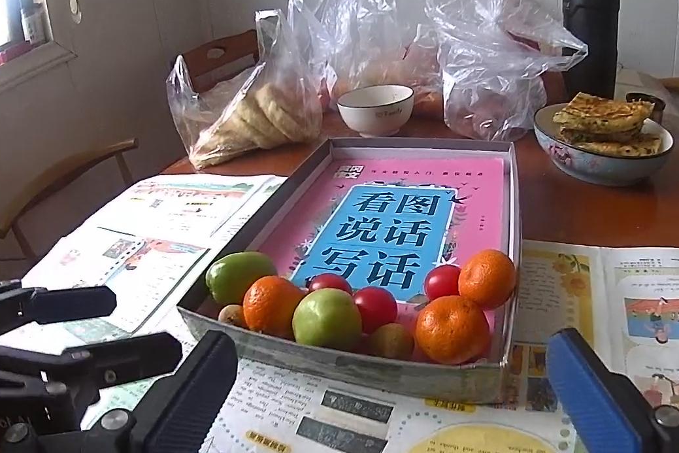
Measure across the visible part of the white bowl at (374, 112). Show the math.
True size ≈ 10.2 cm
Opposite edges: (340, 113), (411, 108)
Size in pixels = √((411 − 340)² + (113 − 108)²) = 71 px
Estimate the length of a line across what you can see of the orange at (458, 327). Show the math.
True size ≈ 4.2 cm
Opposite edges: (415, 341), (486, 319)
Size in pixels = √((486 − 415)² + (341 − 319)²) = 74 px
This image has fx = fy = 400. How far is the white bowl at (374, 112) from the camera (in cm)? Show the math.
Distance = focal length × true size ÷ size in pixels = 400 × 10.2 ÷ 71 = 57.5 cm
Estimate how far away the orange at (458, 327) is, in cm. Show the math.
Distance = focal length × true size ÷ size in pixels = 400 × 4.2 ÷ 74 = 22.7 cm
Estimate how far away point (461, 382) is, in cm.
20.3
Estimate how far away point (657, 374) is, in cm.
21.0
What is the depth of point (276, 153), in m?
0.577
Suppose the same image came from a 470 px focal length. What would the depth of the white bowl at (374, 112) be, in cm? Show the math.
Distance = focal length × true size ÷ size in pixels = 470 × 10.2 ÷ 71 = 67.5 cm
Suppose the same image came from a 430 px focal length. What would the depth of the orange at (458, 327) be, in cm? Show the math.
Distance = focal length × true size ÷ size in pixels = 430 × 4.2 ÷ 74 = 24.4 cm
